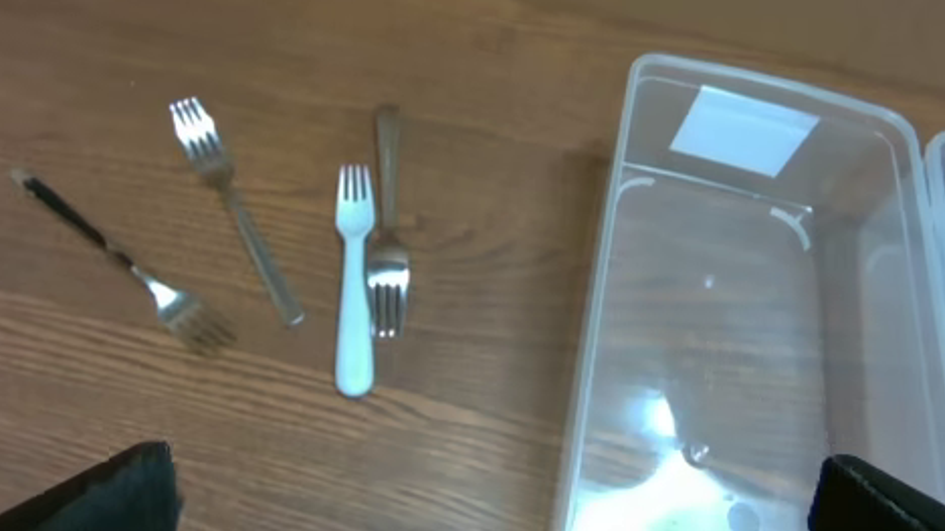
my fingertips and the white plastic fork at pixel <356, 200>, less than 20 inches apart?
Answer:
Yes
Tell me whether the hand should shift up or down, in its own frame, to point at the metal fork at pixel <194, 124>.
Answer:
down
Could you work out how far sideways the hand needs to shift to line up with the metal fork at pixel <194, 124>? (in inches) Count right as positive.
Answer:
-8.4
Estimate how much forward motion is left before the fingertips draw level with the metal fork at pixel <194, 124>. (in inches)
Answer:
14.8
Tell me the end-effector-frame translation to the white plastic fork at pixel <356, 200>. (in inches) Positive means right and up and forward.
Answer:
(-3.8, -3.8, 13.5)
